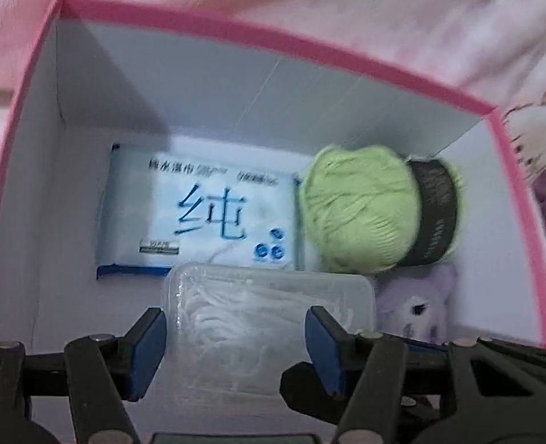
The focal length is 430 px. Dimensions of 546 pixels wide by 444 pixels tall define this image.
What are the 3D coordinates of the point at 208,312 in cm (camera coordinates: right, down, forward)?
(-2.3, 3.2, 14.7)

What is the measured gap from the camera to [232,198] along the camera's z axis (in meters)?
0.259

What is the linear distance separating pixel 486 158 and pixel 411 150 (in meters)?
0.058

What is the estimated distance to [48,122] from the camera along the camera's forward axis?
20.4cm

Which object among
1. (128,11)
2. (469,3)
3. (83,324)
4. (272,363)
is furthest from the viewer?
(469,3)

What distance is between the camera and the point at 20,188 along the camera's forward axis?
15.6 centimetres

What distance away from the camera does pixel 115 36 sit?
0.188 metres

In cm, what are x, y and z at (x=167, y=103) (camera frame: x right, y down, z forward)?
(-6.2, -7.1, 24.3)

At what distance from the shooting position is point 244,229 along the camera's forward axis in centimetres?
24.9

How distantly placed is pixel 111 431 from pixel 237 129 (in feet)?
0.766

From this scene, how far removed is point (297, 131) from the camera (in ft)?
0.918

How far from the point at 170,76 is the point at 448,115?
7.20 inches

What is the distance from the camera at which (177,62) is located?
21.2 centimetres

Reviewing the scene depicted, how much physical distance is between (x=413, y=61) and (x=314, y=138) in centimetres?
8.7

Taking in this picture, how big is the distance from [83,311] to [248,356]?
0.375 feet

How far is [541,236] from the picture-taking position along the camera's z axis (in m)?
0.232

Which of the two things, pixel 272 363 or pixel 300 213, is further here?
pixel 300 213

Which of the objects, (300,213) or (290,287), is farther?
(300,213)

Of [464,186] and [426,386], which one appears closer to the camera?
[426,386]

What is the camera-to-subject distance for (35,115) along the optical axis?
0.552 feet

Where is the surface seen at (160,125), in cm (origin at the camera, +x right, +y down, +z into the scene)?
(-7.2, -6.2, 26.3)

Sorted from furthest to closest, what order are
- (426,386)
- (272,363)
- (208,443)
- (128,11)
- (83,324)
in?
1. (83,324)
2. (128,11)
3. (272,363)
4. (426,386)
5. (208,443)

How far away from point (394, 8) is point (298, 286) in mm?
182
